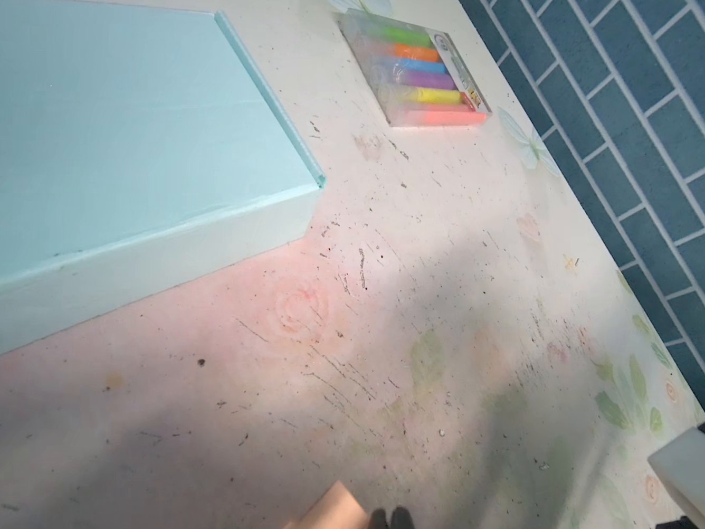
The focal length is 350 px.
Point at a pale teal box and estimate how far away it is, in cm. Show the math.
Position in the image: (103, 159)
Edge pixels: (109, 4), (109, 310)
Size in the image = 310 - 4 = 306 px
Actual size ~ 12.5 cm
Distance from the camera = focal length * actual size / size in the image = 350 * 12.5 / 306 = 14.3 cm
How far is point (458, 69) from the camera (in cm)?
37.2
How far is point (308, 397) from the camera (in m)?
0.190
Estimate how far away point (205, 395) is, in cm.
16.4
